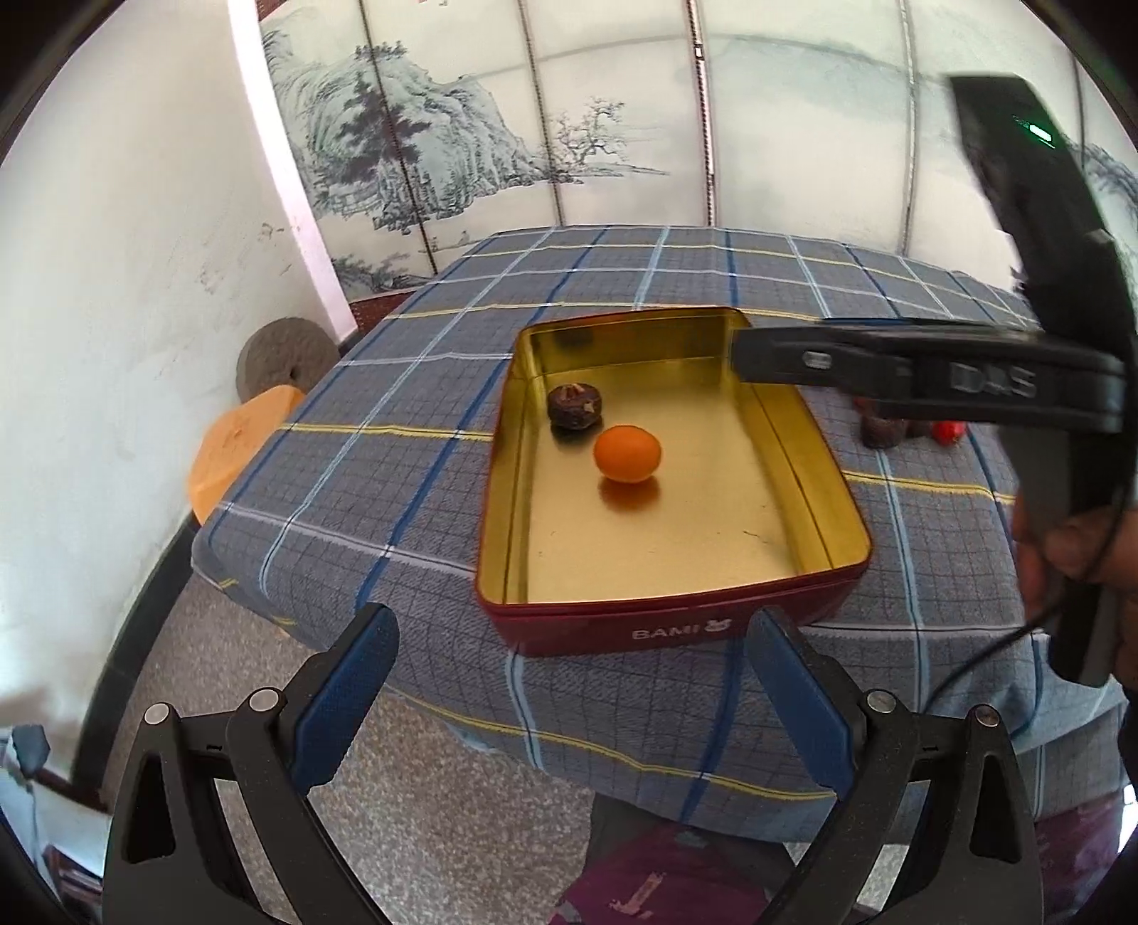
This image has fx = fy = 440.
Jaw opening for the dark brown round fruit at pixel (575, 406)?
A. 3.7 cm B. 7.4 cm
A.
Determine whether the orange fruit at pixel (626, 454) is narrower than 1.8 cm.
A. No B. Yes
A.
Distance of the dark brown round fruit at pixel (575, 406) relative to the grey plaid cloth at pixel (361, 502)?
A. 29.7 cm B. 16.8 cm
B.
